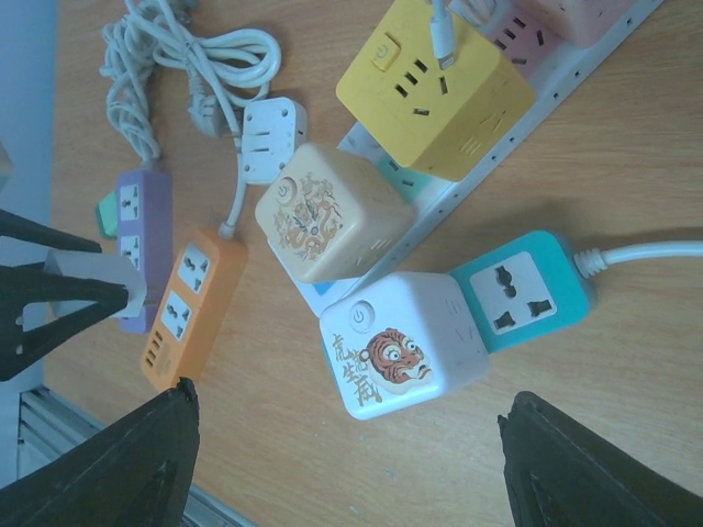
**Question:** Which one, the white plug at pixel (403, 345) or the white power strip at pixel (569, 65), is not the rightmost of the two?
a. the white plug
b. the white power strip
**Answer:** a

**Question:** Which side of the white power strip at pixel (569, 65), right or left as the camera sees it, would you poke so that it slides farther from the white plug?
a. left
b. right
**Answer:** a

